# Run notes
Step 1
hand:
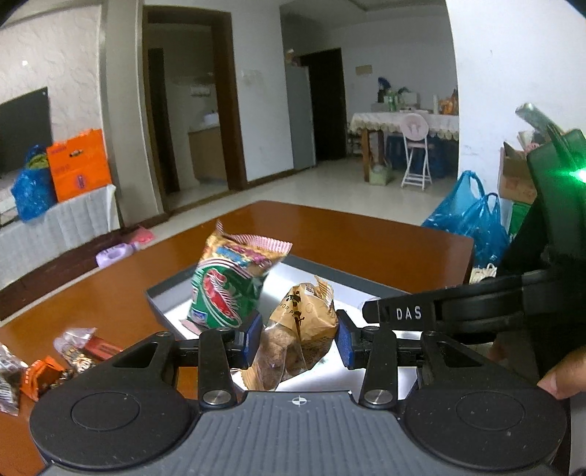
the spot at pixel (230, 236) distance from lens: 0.29 meters
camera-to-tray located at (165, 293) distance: 0.32 meters
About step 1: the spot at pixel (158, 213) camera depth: 2.20 meters
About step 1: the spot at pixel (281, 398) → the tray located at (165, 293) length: 0.31 meters
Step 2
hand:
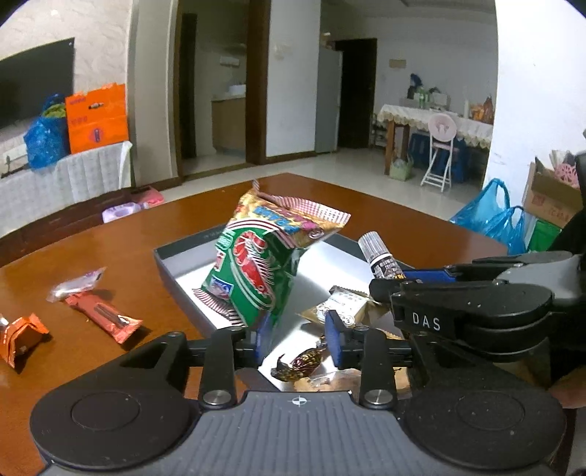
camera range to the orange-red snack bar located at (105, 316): 0.20 meters
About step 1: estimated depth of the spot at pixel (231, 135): 2.73 meters
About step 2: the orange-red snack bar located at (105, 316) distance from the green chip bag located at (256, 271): 0.16 meters
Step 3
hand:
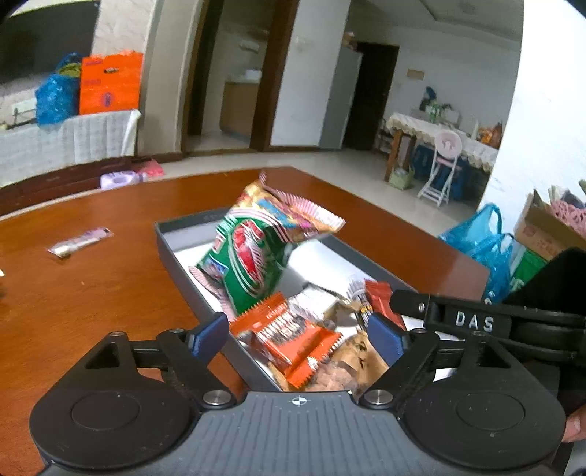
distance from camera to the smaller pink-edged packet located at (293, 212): 0.22 meters
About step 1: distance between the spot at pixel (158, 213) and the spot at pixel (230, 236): 2.28 meters
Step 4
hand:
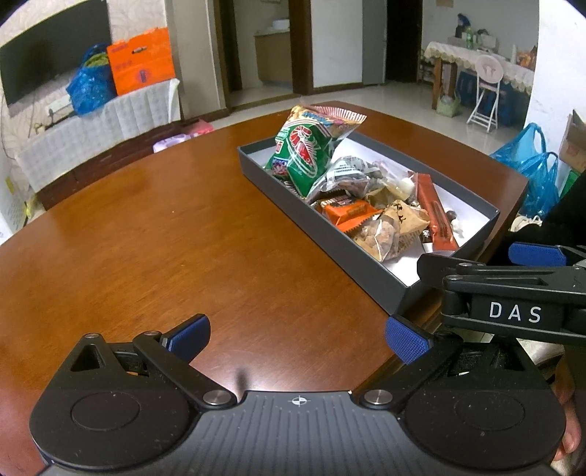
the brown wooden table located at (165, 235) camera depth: 0.29 meters
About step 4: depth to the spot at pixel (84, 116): 1.16 meters
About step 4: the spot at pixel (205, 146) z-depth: 0.47 meters
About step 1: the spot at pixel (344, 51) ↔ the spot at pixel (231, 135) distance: 2.91 meters
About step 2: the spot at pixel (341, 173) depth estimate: 2.69 meters
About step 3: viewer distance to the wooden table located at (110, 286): 0.23 meters
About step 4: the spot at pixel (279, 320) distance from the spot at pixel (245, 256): 0.08 meters
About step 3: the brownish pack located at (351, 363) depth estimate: 0.18 meters
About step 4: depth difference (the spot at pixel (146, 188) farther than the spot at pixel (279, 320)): 0.17 meters
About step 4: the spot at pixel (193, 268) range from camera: 0.25 meters
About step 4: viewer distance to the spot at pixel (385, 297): 0.20 meters
